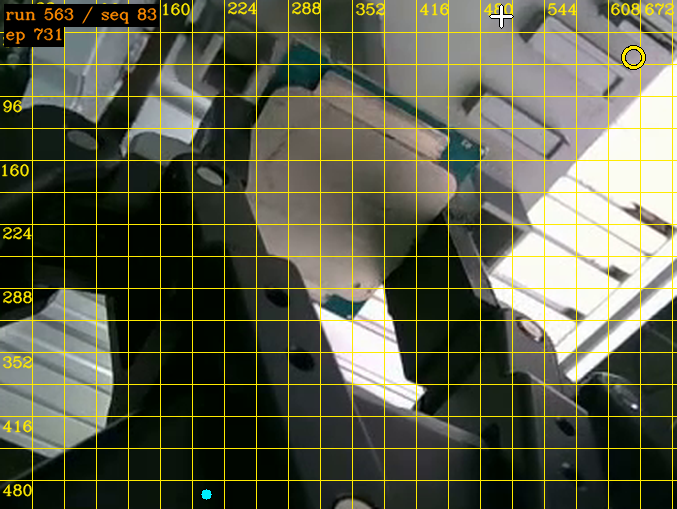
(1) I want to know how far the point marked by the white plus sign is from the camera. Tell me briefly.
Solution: About 35.5 centimeters from the camera.
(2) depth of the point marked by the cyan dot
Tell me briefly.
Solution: About 7.0 centimeters from the camera.
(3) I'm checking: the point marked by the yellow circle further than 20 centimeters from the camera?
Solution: Yes
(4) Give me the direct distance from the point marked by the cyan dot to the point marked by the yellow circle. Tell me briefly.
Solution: ~36.2 centimeters
